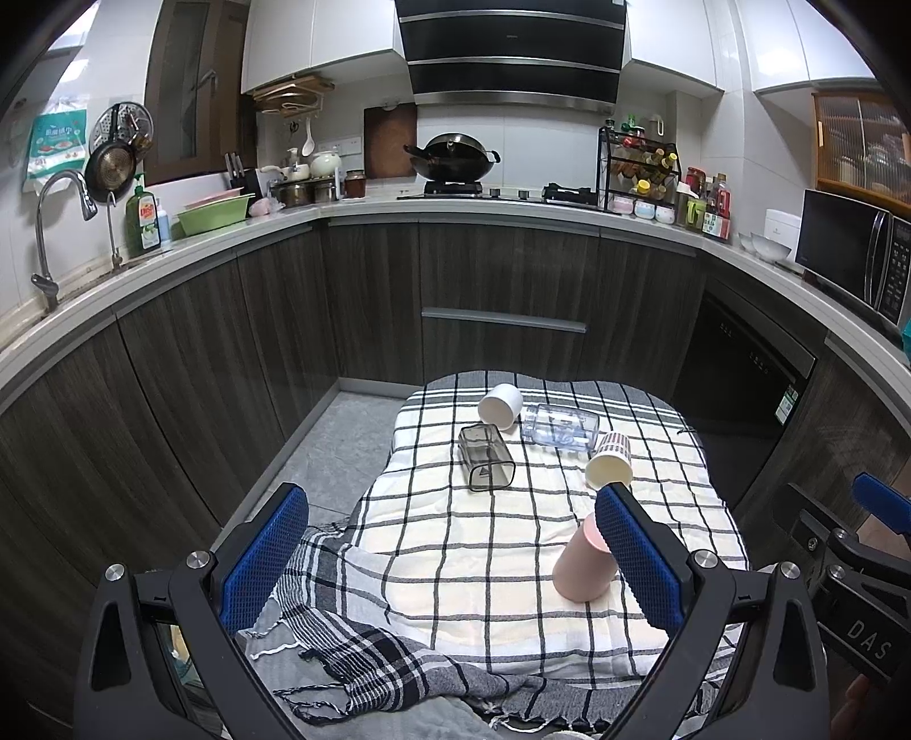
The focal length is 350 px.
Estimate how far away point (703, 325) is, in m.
0.950
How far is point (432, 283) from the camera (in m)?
1.188
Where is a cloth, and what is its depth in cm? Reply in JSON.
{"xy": [434, 582], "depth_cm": 37.1}
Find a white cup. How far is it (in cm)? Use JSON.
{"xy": [498, 409], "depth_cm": 59.4}
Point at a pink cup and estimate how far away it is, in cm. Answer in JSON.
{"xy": [586, 566], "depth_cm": 31.0}
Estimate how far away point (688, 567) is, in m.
0.062
